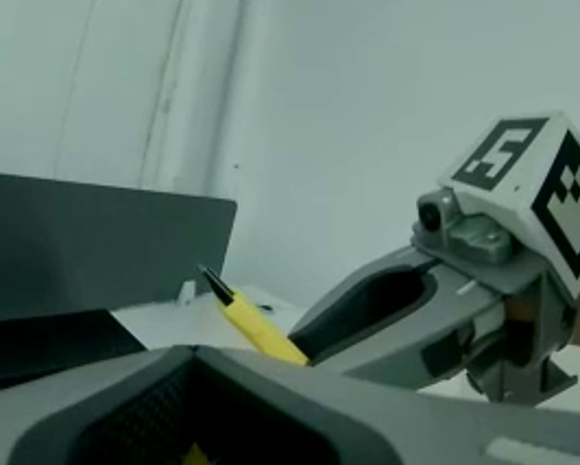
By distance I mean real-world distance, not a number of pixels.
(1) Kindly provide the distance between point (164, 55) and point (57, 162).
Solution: 33.9 centimeters
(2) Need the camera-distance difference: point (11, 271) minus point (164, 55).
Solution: -25.1 centimeters
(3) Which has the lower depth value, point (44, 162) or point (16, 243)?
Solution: point (16, 243)
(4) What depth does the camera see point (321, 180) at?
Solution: 92.0 centimeters
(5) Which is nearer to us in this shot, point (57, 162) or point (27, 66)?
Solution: point (27, 66)
